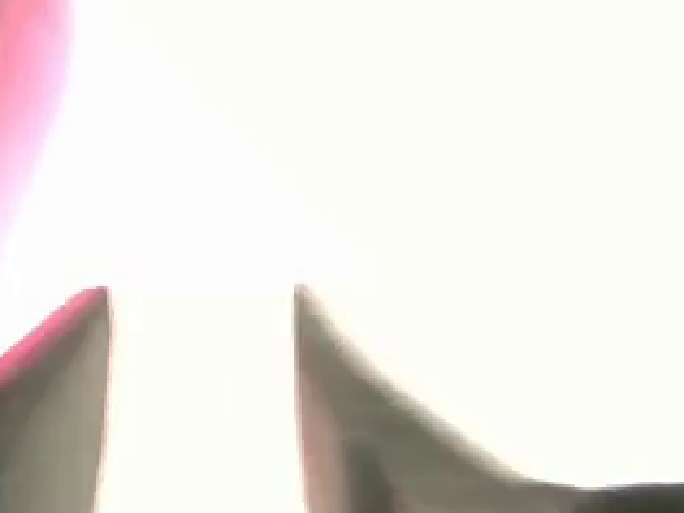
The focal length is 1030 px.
ok so pixel (x=271, y=35) and pixel (x=253, y=457), which one is further away from the camera in this shot
a: pixel (x=253, y=457)
b: pixel (x=271, y=35)
b
How far does pixel (x=399, y=342) sit from pixel (x=271, y=35)?
a: 19.4in
b: 5.6in
c: 3.0in
d: 10.4in
b
i need the depth for pixel (x=589, y=40)
a: 15.7in
b: 30.5in
c: 8.1in
a
distance from camera to pixel (x=586, y=50)?
a: 32.6in
b: 67.8in
c: 15.7in
d: 141.2in
c
Please tell me the depth of pixel (x=433, y=402) as seen from the camera.
a: 6.4in
b: 9.5in
c: 4.3in
d: 14.2in
d
